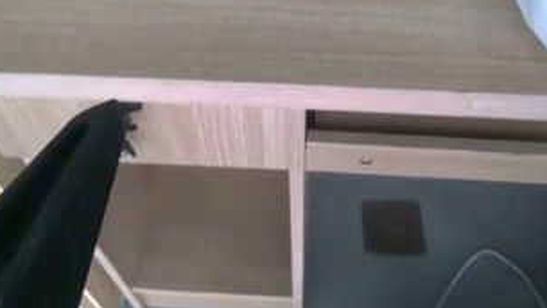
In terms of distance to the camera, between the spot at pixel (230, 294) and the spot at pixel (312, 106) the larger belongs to the spot at pixel (230, 294).
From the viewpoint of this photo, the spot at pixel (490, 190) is 114 cm away.
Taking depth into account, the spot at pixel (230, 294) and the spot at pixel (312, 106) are 55 cm apart.
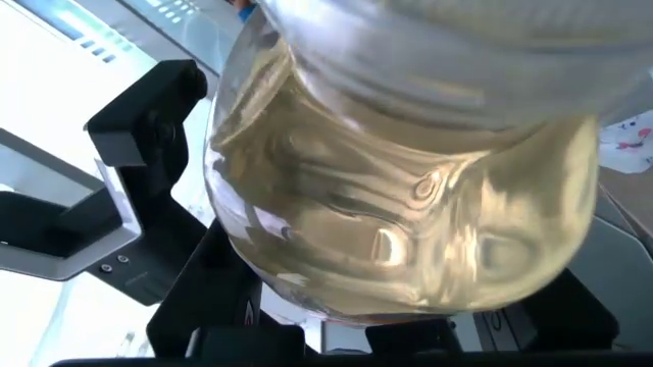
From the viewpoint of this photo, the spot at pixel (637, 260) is 99 cm away.
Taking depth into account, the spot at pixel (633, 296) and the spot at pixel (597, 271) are 11 cm apart.
